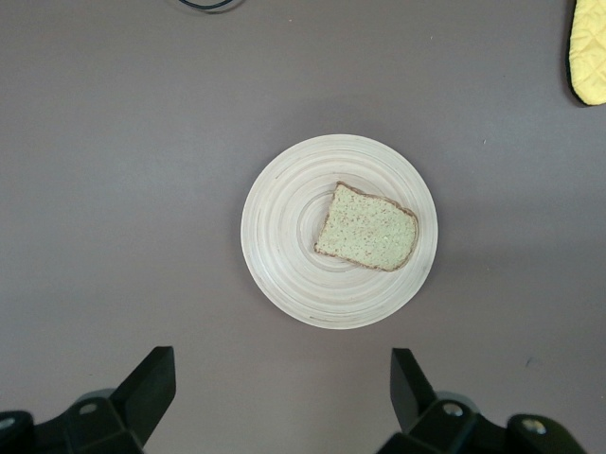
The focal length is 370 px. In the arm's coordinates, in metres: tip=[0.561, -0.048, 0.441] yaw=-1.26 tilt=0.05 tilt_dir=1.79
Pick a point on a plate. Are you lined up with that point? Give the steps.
Plate: pixel (327, 292)
Where the gripper would land: (312, 246)
Error right in the image ≈ 0.022 m
Error up in the image ≈ -0.074 m
Image right, in the arm's axes = (cos(yaw), sin(yaw)) = (cos(-1.26), sin(-1.26)) = (0.306, -0.952)
Image up, in the arm's axes = (-sin(yaw), cos(yaw)) = (0.952, 0.306)
Move = error right × image right + error up × image up = 0.022 × (0.306, -0.952) + (-0.074) × (0.952, 0.306) = (-0.064, -0.044) m
New position = tip + move = (0.561, -0.048) + (-0.064, -0.044) = (0.497, -0.092) m
Distance to move = √((-0.064)² + (-0.044)²) = 0.078 m
Lined up (within 0.02 m)? 0.078 ≥ 0.02, so no
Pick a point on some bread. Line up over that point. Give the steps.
Bread: pixel (369, 231)
Where the gripper would land: (312, 246)
Error right in the image ≈ 0.090 m
Error up in the image ≈ 0.027 m
Image right, in the arm's axes = (cos(yaw), sin(yaw)) = (cos(-1.26), sin(-1.26)) = (0.306, -0.952)
Image up, in the arm's axes = (-sin(yaw), cos(yaw)) = (0.952, 0.306)
Move = error right × image right + error up × image up = 0.090 × (0.306, -0.952) + 0.027 × (0.952, 0.306) = (0.053, -0.077) m
New position = tip + move = (0.561, -0.048) + (0.053, -0.077) = (0.614, -0.125) m
Distance to move = √(0.053² + (-0.077)²) = 0.093 m
Lined up before the move (within 0.02 m)? 0.093 ≥ 0.02, so no
